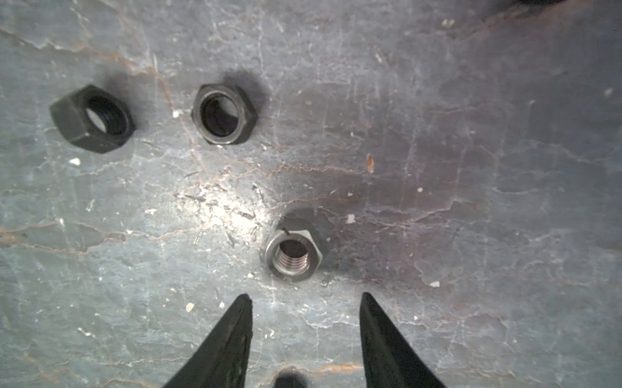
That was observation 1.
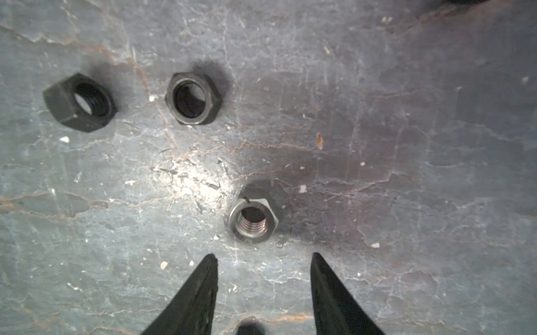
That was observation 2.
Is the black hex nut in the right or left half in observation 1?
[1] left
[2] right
1
